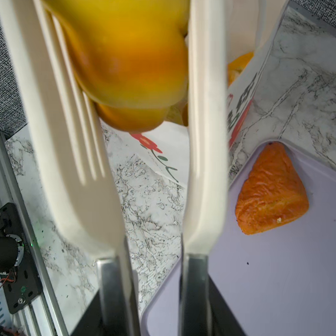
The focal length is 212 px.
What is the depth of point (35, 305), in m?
0.40
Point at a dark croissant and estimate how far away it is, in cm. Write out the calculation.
Location: (272, 193)
Edges: (236, 203), (297, 174)
Size in pixels = sqrt((297 - 236)^2 + (203 - 174)^2) = 68 px
True size: about 9.9 cm
Distance from the camera = focal length * true size / size in pixels = 212 * 9.9 / 68 = 30.9 cm
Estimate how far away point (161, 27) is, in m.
0.07
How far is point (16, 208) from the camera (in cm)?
46.9
